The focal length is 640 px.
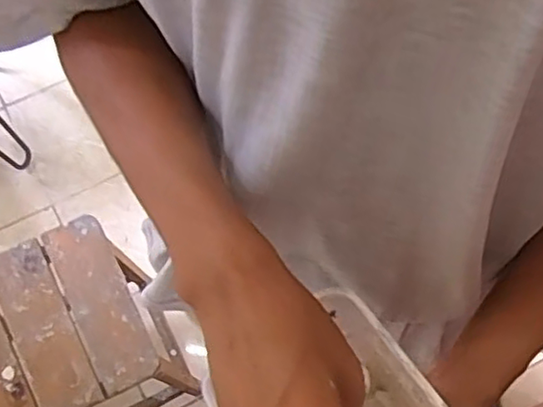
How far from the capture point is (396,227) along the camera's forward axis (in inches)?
15.48

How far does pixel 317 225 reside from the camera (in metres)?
0.403

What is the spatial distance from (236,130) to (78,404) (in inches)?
30.44

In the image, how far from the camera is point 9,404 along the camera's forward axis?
3.211 feet

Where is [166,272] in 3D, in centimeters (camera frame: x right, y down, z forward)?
(-9.2, 6.2, 55.3)

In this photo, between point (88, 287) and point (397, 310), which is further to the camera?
point (88, 287)

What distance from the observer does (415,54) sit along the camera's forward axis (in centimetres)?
28.4

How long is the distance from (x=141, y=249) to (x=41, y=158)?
0.376 m

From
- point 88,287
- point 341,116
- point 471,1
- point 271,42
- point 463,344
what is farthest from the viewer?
point 88,287

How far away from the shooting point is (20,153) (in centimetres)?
165.8

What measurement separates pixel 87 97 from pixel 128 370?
67.3 cm

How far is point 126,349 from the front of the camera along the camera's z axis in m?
0.996

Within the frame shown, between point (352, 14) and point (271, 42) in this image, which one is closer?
point (352, 14)

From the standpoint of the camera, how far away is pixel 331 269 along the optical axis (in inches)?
16.99

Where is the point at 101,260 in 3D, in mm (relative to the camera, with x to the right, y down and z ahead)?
(-282, 99, 1060)

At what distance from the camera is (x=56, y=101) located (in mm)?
1812

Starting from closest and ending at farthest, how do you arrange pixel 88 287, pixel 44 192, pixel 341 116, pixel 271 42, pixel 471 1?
pixel 471 1 < pixel 271 42 < pixel 341 116 < pixel 88 287 < pixel 44 192

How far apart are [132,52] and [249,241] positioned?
0.150 metres

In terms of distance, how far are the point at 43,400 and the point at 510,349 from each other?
2.562ft

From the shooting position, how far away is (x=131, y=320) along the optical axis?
1016mm

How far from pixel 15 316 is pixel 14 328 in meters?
0.019

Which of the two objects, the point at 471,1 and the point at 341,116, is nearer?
the point at 471,1

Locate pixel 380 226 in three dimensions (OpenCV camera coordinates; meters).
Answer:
(0.067, 0.016, 0.397)
